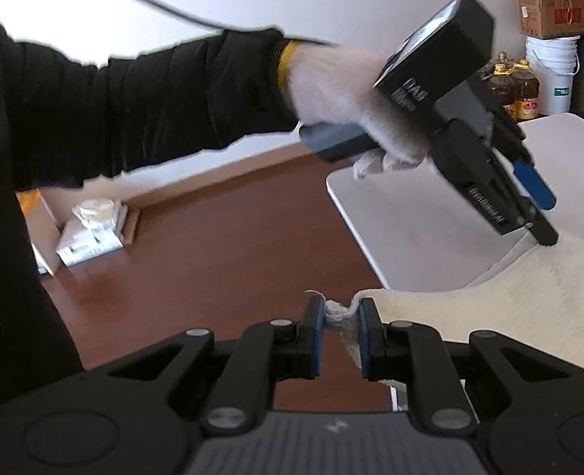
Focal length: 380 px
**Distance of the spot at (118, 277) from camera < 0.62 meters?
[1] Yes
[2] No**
[2] No

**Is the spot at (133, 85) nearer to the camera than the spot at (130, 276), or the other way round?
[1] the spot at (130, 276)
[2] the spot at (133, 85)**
[2] the spot at (133, 85)

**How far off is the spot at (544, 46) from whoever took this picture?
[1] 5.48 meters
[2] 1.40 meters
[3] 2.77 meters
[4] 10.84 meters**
[2] 1.40 meters

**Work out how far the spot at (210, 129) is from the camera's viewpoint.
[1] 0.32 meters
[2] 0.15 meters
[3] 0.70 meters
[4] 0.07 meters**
[1] 0.32 meters

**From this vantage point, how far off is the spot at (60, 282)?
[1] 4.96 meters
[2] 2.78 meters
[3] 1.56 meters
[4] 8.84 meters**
[3] 1.56 meters

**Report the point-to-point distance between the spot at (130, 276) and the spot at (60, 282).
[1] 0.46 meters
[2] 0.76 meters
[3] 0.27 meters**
[1] 0.46 meters

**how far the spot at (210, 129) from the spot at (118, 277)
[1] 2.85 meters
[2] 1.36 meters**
[2] 1.36 meters

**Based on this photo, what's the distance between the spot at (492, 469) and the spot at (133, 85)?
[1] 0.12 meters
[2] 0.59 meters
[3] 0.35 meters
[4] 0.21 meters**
[3] 0.35 meters

